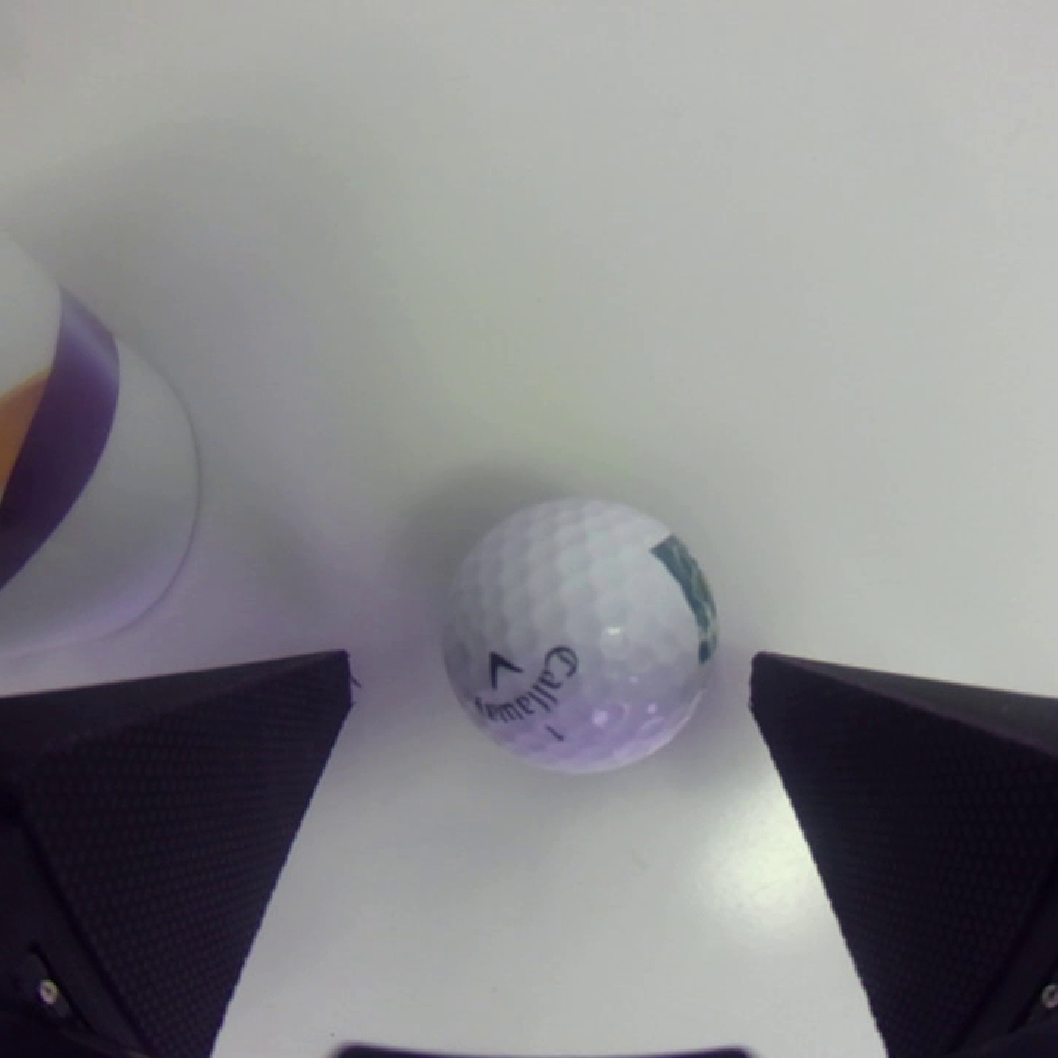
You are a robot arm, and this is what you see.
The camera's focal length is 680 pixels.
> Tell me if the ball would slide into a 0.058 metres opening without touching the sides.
Yes
